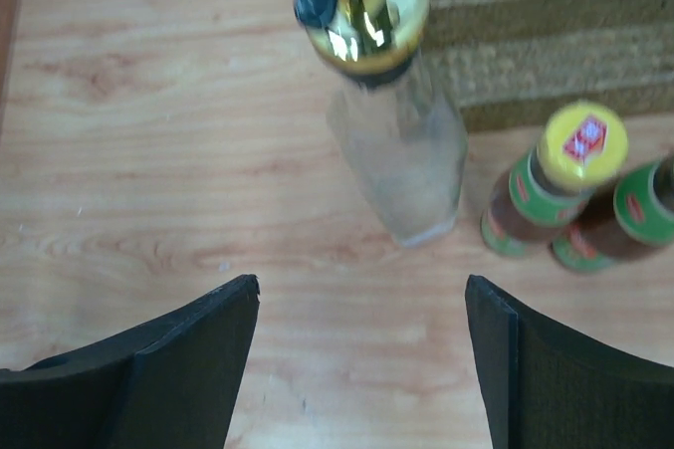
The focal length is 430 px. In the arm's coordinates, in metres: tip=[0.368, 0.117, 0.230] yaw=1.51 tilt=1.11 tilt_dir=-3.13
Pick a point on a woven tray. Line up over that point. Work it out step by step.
Woven tray: pixel (649, 53)
Going straight down, the gripper lands at: (408, 315)
Error right in the image ≈ 0.210 m
Error up in the image ≈ 0.217 m
Image right, in the arm's axes = (cos(yaw), sin(yaw)) = (cos(1.51), sin(1.51)) = (0.061, 0.998)
Image up, in the arm's axes = (-sin(yaw), cos(yaw)) = (-0.998, 0.061)
Move = error right · image right + error up · image up = 0.210 · (0.061, 0.998) + 0.217 · (-0.998, 0.061) = (-0.204, 0.223) m
Target = tip + move = (0.368, 0.117) + (-0.204, 0.223) = (0.164, 0.340) m
Distance to move = √((-0.204)² + 0.223²) = 0.302 m
Lined up to begin with (within 0.02 m)? 0.302 ≥ 0.02, so no
